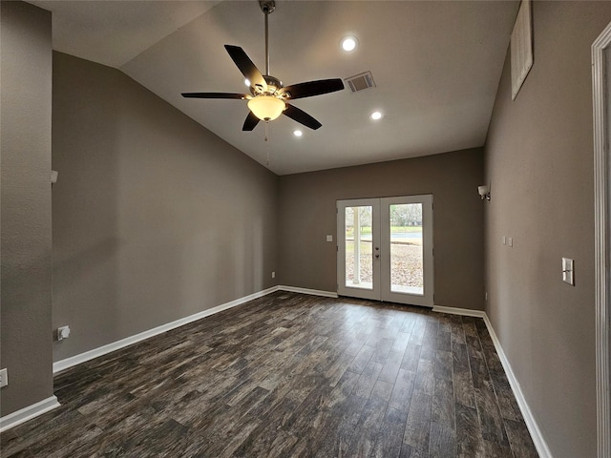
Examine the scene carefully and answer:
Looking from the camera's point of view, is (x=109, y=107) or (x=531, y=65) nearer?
(x=531, y=65)

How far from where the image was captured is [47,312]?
206 centimetres

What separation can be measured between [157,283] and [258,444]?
263 cm

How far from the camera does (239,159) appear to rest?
487 cm

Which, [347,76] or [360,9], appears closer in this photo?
[360,9]

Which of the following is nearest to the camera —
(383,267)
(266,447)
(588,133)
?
(588,133)

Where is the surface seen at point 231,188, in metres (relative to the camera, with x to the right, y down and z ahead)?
(-1.38, -0.76, 4.71)

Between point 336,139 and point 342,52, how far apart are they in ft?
5.60

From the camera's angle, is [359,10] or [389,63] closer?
[359,10]

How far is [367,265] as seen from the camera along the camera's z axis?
16.5 ft

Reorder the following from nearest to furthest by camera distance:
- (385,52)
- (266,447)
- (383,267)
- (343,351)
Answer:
(266,447) → (385,52) → (343,351) → (383,267)

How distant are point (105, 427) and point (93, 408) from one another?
333 millimetres

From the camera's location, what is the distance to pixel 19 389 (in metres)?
1.93

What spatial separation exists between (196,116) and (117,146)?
4.14 ft

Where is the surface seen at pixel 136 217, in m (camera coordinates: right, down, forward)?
(-2.20, -0.16, 3.31)

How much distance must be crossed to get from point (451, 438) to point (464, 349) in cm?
152

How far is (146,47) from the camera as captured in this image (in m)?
2.75

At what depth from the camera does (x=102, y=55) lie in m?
2.79

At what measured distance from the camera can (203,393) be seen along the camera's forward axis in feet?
7.29

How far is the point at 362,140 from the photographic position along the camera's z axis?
4.18 m

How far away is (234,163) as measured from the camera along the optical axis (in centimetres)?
477

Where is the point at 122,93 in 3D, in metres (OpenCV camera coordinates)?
(-2.28, -1.68, 3.15)

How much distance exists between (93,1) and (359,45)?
229 cm
